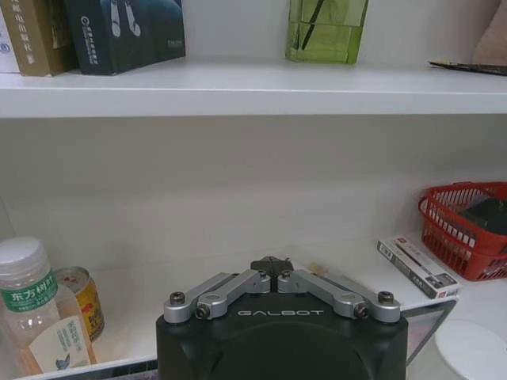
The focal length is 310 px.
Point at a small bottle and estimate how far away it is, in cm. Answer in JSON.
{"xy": [41, 318], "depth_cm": 28.6}
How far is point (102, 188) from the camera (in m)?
0.466
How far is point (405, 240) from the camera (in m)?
0.628
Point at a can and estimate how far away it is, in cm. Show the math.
Position in the image: (74, 277)
Edges: (68, 267), (102, 329)
Size in the image = sqrt((102 - 68)^2 + (329 - 267)^2) = 71 px
Real size ≈ 9.7 cm
Distance = focal length * real size / size in the image = 310 * 9.7 / 71 = 42.4 cm
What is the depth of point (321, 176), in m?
0.558
